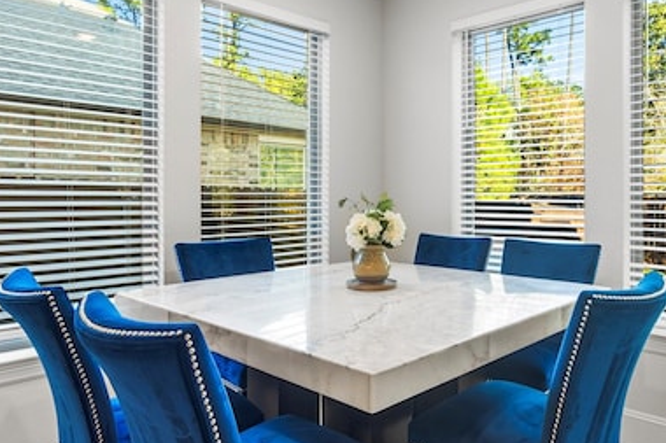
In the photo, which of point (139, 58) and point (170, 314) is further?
point (139, 58)

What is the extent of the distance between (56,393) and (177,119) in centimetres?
165

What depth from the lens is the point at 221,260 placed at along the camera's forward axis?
105 inches

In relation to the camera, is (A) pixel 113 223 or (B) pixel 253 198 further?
(B) pixel 253 198

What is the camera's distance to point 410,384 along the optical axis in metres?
1.21

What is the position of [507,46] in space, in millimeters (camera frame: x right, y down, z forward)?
(1064, -1066, 3242)

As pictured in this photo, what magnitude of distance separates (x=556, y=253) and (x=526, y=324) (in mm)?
1003

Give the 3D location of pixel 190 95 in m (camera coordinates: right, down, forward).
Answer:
(-0.72, -0.65, 2.97)

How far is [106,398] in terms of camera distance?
1.48 meters

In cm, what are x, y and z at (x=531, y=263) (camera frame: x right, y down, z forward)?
(93, 20, 248)

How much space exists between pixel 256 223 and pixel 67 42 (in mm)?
1312

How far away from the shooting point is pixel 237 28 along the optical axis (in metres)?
3.21

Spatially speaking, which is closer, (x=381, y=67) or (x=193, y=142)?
(x=193, y=142)

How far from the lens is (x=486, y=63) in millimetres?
3368

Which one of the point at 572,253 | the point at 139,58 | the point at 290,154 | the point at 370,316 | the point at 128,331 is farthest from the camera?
the point at 290,154

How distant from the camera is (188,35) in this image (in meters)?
2.95

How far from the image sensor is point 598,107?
2.72 m

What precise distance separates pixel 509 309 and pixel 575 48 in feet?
6.14

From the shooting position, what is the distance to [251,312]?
1.72m

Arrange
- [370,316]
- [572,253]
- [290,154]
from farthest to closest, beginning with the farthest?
1. [290,154]
2. [572,253]
3. [370,316]

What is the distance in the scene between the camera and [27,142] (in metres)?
2.54

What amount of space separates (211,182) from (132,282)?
2.14 feet

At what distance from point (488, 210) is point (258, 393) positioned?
77.2 inches
